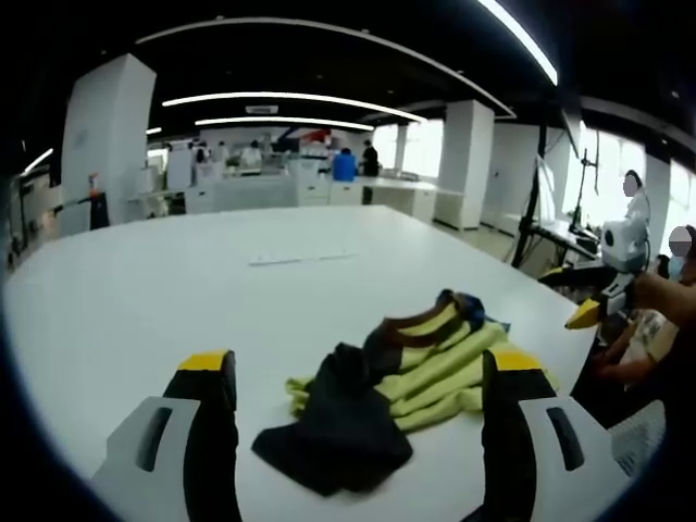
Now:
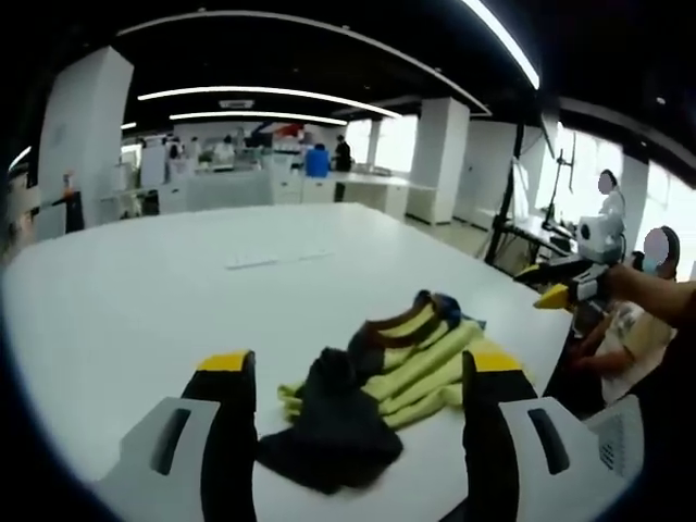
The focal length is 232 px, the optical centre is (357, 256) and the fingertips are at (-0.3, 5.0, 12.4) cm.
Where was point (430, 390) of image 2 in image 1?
[446, 393]
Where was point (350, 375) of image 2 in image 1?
[364, 373]
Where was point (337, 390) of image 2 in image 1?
[348, 387]
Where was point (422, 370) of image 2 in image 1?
[440, 371]
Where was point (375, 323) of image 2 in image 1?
[395, 320]
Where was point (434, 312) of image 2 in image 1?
[456, 312]
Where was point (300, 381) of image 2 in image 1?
[310, 375]
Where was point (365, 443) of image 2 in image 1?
[374, 445]
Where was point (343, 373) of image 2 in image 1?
[356, 370]
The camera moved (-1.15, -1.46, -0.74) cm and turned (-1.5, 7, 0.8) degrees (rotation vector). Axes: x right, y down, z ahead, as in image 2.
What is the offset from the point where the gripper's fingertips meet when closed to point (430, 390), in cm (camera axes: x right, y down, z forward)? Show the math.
Same point in image 1: (446, 393)
Lens distortion: too large to triangulate
Depth by eye ~ 24.7 cm
Right of the camera ~ 9.2 cm
Down from the camera ~ 17.0 cm
From the fingertips = (right, down, depth) - fingertips = (9.2, 17.0, 24.7) - (-0.3, 5.0, 12.4) = (9.5, 12.0, 12.3) cm
Would the fingertips close on that exact spot? no
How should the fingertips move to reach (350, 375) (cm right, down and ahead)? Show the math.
Same point in image 1: (364, 373)
Lens distortion: too large to triangulate
Depth by eye ~ 24.3 cm
Right of the camera ~ -0.8 cm
Down from the camera ~ 13.8 cm
From the fingertips = (right, down, depth) - fingertips = (-0.8, 13.8, 24.3) - (-0.3, 5.0, 12.4) = (-0.5, 8.8, 11.9) cm
Would the fingertips close on that exact spot? no
